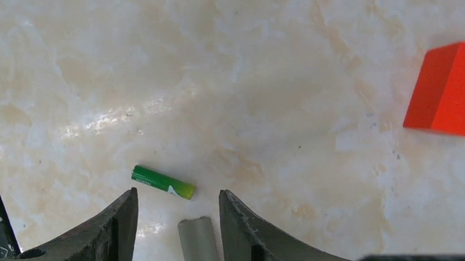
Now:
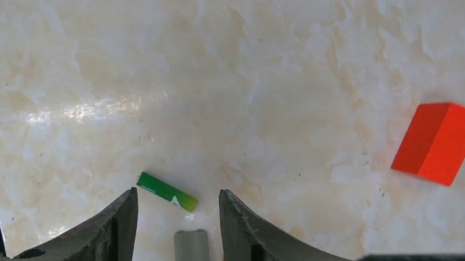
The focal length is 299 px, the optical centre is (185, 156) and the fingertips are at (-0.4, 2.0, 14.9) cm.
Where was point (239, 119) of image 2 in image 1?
[226, 98]
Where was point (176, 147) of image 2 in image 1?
[166, 136]
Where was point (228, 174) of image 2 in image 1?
[223, 156]
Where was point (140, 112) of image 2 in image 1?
[126, 107]
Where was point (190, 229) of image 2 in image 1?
[193, 217]
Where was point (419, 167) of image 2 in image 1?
[431, 121]
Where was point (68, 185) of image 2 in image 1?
[69, 187]
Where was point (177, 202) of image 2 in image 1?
[174, 191]
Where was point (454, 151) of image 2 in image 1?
out of view
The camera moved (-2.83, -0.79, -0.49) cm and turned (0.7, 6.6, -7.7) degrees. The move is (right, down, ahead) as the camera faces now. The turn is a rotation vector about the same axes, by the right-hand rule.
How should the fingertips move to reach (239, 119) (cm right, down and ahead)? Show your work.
In image 1: (226, 98)
Lens distortion: small
Corrected for the turn = (226, 98) rotated by (-0.7, -6.6, 7.7) degrees = (198, 106)
Disparity in x = 198 - 239 = -41 px
Pixels from centre = 198 - 185 = 13 px
Depth = (focal length * move right - pixels from centre * move ahead) / disparity = (299 * (-2.83) - 13 * (-0.49)) / (-41) = (-846.17 - (-6.37)) / (-41) = -839.8 / (-41) = 20.5 cm
Right of the camera = (x - centre x) * depth / focal length = (239 - 185) * 20.5 / 299 = 3.7 cm
Down from the camera = (y - centre y) * depth / focal length = (119 - 156) * 20.5 / 299 = -2.5 cm
Offset = (right, down, depth) - fingertips = (3.7, -2.5, 20.5) - (-0.4, 2.0, 14.9) = (4.1, -4.5, 5.6) cm
Is that point where the fingertips would close? no
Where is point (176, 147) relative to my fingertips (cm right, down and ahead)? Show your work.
In image 1: (166, 136)
Lens distortion: small
Corrected for the turn = (166, 136) rotated by (-0.7, -6.6, 7.7) degrees = (134, 135)
Disparity in x = 134 - 176 = -42 px
Pixels from centre = 134 - 185 = -51 px
Depth = (focal length * move right - pixels from centre * move ahead) / disparity = (299 * (-2.83) - (-51) * (-0.49)) / (-42) = (-846.17 - 24.99) / (-42) = -871.16 / (-42) = 20.7 cm
Right of the camera = (x - centre x) * depth / focal length = (176 - 185) * 20.7 / 299 = -0.6 cm
Down from the camera = (y - centre y) * depth / focal length = (147 - 156) * 20.7 / 299 = -0.6 cm
Offset = (right, down, depth) - fingertips = (-0.6, -0.6, 20.7) - (-0.4, 2.0, 14.9) = (-0.2, -2.6, 5.8) cm
Is that point where the fingertips would close? no
